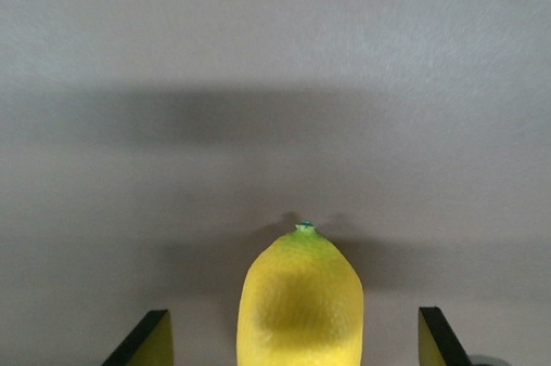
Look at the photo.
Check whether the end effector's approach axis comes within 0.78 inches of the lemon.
Yes.
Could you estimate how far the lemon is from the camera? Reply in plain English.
The estimated depth of the lemon from the camera is 7 inches.
